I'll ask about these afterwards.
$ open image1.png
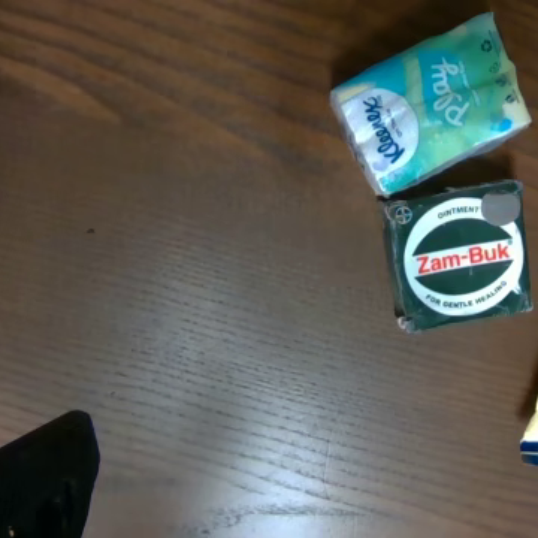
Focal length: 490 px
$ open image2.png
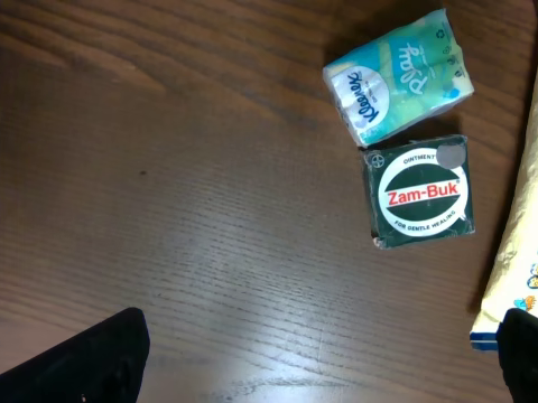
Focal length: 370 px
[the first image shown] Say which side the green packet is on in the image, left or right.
right
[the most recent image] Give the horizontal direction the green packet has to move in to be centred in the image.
left
